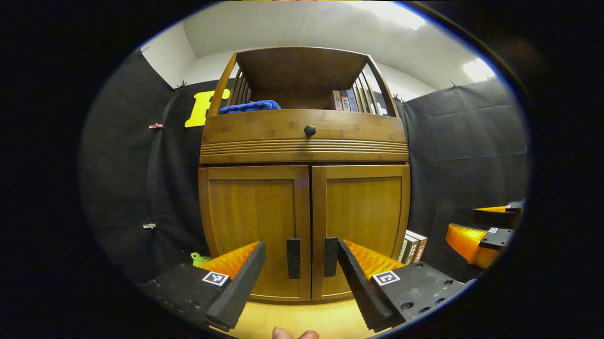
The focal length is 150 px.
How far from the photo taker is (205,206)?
13.02 inches

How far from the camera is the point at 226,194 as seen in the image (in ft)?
1.112

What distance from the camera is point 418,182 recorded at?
0.914 meters

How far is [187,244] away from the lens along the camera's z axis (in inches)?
25.18

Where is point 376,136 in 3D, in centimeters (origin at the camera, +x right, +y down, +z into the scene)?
(20.3, -11.0, 36.1)

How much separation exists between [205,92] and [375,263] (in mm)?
1205

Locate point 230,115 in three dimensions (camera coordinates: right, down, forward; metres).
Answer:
(-0.190, -0.174, 0.350)

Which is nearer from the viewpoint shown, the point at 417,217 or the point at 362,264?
the point at 362,264

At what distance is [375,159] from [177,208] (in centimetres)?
101.8

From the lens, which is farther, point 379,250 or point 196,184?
point 196,184

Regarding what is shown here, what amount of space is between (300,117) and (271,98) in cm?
55.2

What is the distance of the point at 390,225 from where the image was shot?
35.2 centimetres

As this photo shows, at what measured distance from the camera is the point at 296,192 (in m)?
0.347

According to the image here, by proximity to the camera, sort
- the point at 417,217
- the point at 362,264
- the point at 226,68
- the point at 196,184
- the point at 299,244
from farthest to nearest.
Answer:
the point at 417,217 → the point at 196,184 → the point at 226,68 → the point at 299,244 → the point at 362,264

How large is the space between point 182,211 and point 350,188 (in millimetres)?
903

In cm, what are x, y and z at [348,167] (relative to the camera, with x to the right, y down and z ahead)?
(11.5, -1.3, 35.3)

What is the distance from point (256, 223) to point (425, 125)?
4.411 ft

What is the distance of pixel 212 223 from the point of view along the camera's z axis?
0.332 metres

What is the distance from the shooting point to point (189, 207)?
0.673 m

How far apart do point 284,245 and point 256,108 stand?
44.4cm

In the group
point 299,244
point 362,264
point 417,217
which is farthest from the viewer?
point 417,217

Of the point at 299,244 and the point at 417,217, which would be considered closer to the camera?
the point at 299,244

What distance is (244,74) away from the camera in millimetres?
572
